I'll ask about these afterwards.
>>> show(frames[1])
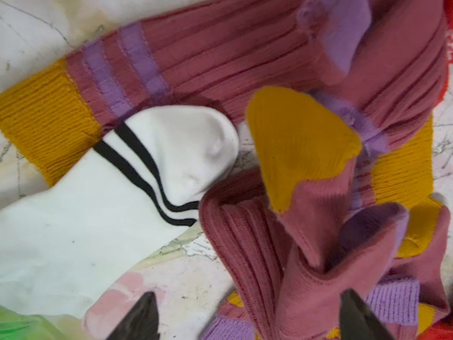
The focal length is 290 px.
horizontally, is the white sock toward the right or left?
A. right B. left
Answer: B
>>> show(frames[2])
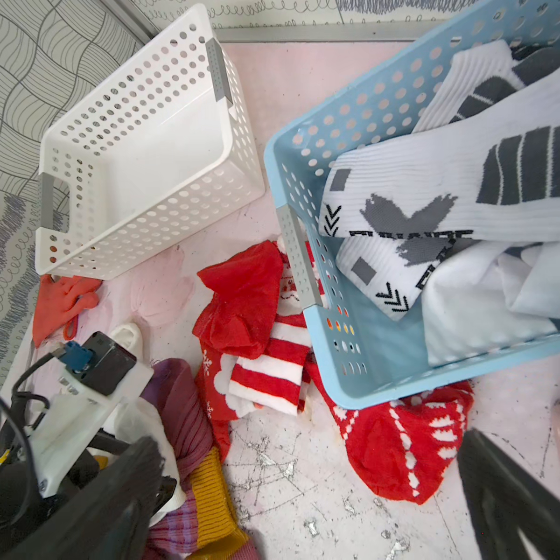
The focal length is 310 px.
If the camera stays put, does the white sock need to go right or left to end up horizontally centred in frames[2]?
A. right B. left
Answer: B
